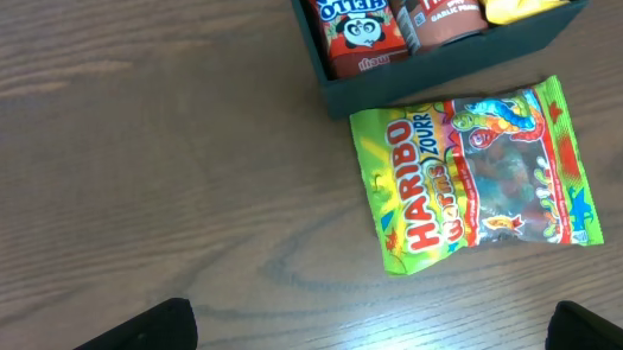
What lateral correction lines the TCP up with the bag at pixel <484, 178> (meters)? 0.090 meters right
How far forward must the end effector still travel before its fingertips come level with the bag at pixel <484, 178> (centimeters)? approx. 20.0 centimeters
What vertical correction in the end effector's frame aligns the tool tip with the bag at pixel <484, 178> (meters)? 0.056 meters down
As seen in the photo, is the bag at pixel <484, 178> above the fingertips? yes
